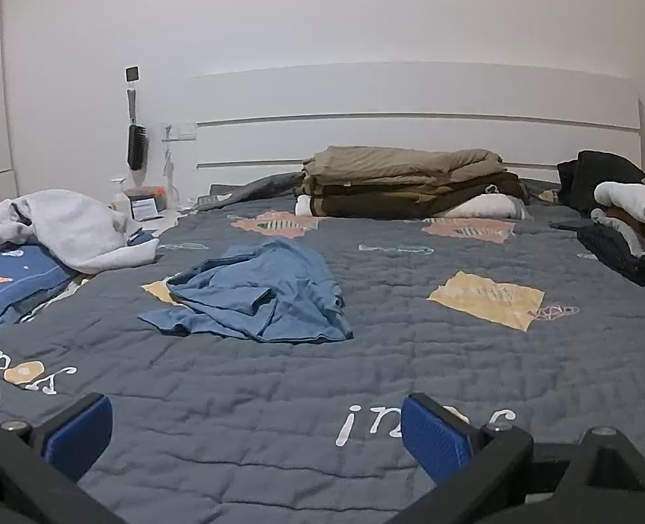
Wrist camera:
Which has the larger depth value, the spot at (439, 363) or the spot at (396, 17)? The spot at (396, 17).
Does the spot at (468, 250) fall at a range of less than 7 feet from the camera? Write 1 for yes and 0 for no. 1
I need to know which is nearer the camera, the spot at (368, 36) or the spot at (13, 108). The spot at (368, 36).
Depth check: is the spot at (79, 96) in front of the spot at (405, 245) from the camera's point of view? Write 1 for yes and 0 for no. 0
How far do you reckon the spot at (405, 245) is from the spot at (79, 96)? 5.4 feet.
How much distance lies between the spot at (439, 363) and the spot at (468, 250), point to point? 1.7 feet.
